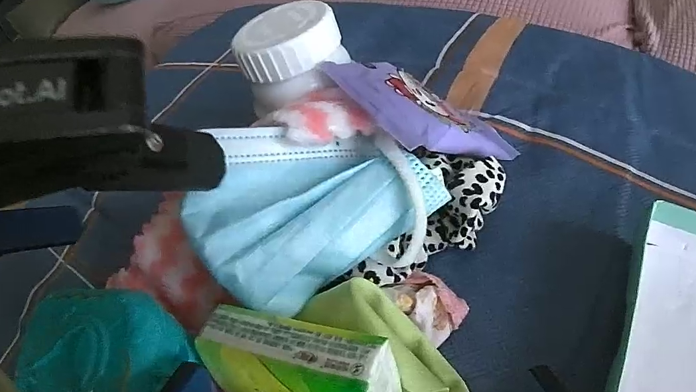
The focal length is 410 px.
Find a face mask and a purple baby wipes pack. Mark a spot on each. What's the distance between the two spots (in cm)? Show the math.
Face mask: at (292, 216), depth: about 14.2 cm
Purple baby wipes pack: at (403, 107), depth: about 15.0 cm
Offset across the image: about 5.9 cm
Depth offset = 15.0 - 14.2 = 0.8 cm
Straight-line distance = sqrt(offset across the image^2 + depth offset^2) = sqrt(5.9^2 + 0.8^2) = 6.0 cm
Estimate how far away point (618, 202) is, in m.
0.180
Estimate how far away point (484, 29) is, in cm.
28.5
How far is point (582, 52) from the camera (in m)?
0.248
